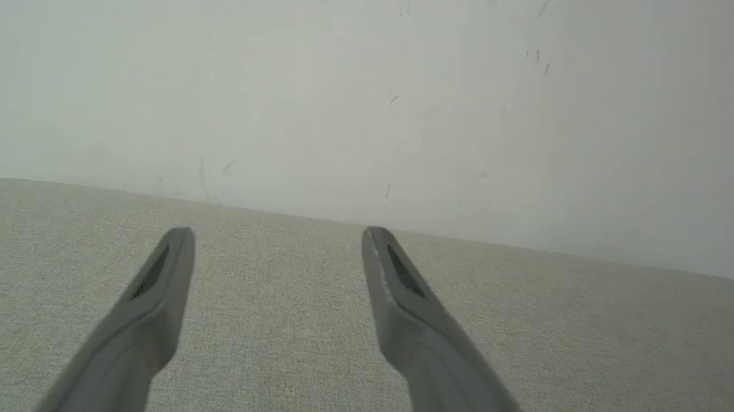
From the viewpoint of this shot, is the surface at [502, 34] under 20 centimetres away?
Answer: no
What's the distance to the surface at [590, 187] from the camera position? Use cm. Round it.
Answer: about 65 centimetres
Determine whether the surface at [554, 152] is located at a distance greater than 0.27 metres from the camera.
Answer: yes
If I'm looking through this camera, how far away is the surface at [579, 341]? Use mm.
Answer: about 354 millimetres
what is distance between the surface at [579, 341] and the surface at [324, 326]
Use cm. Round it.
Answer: about 19 centimetres
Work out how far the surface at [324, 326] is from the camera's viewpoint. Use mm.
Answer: about 298 millimetres
